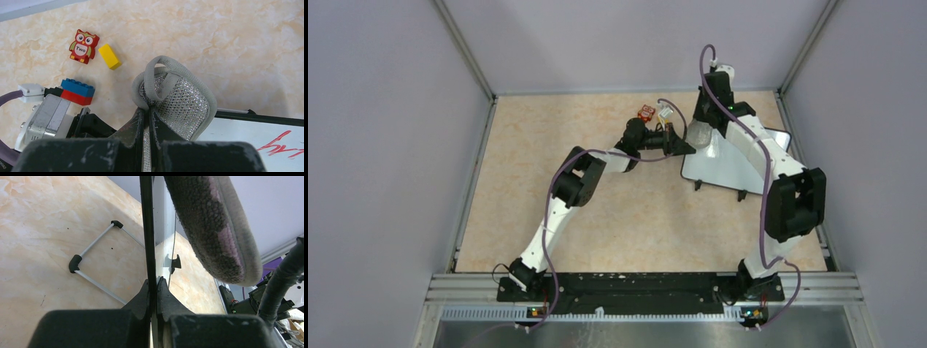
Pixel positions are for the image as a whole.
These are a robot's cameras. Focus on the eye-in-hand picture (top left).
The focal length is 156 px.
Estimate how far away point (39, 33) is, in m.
0.379
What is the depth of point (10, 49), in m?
0.387
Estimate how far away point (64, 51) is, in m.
0.368
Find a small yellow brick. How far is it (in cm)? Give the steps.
Pixel: (110, 56)
Edge pixels: (102, 46), (117, 68)
Apparent size = √((117 - 102)² + (68 - 46)²) = 27 px
Real size ≈ 5.5 cm
Depth = focal length × real size / apparent size = 156 × 5.5 / 27 = 31.8 cm
